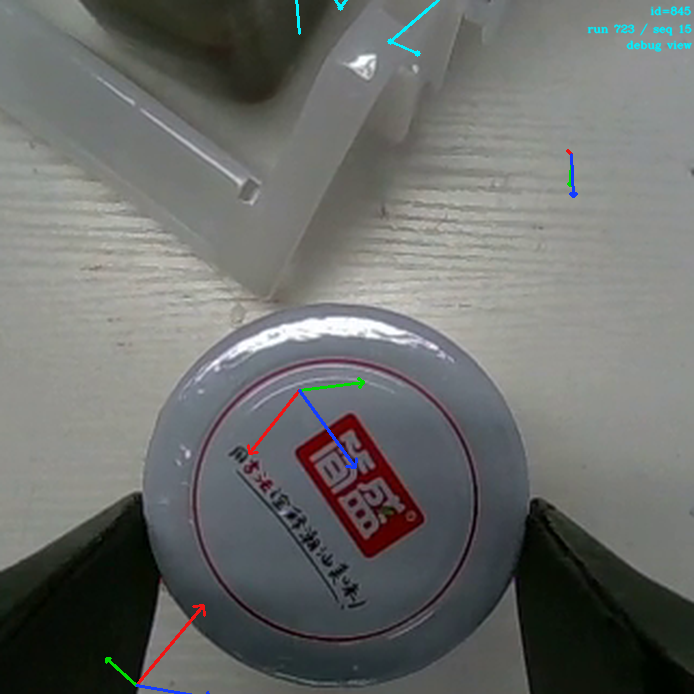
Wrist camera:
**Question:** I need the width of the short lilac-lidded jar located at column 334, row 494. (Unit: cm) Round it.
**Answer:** 6 cm.

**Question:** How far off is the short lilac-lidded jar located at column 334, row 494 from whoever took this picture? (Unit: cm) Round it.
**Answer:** 13 cm.

